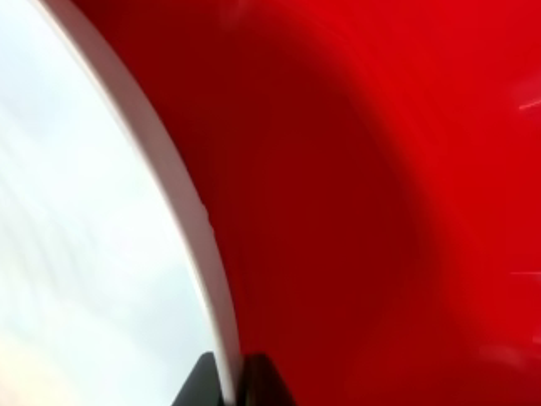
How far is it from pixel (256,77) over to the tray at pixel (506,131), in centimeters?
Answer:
5.0 cm
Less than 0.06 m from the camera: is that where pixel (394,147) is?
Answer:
No
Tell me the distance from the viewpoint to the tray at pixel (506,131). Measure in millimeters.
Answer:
105 mm
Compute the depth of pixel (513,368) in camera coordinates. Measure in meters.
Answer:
0.116 m
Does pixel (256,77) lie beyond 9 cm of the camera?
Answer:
Yes
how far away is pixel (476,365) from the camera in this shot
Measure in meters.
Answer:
0.118 m
